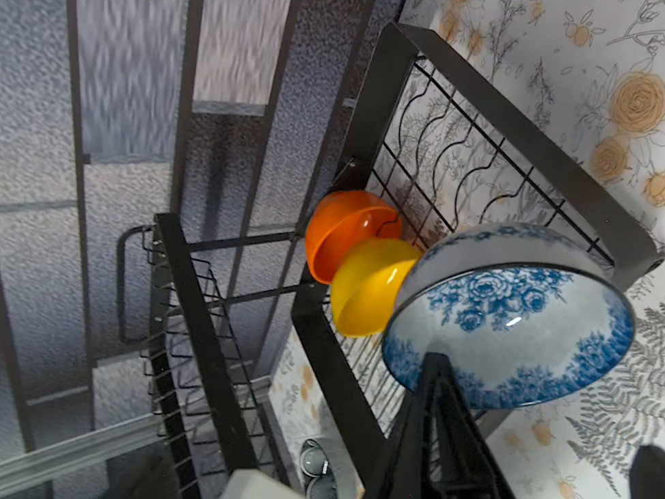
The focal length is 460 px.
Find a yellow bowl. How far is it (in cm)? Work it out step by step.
Pixel: (381, 258)
Edge pixels: (343, 334), (391, 239)
Size in pixels = √((391 - 343)² + (334 - 239)²) = 106 px
Actual size ≈ 9.9 cm
Distance = focal length · actual size / size in pixels = 460 · 9.9 / 106 = 43.0 cm
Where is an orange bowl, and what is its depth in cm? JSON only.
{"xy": [349, 219], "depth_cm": 47.4}
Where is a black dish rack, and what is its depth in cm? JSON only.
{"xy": [445, 150], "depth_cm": 42.5}
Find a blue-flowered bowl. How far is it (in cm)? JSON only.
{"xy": [527, 318], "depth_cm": 26.7}
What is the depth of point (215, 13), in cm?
44.5
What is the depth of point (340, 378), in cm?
59.4
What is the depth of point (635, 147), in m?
0.319
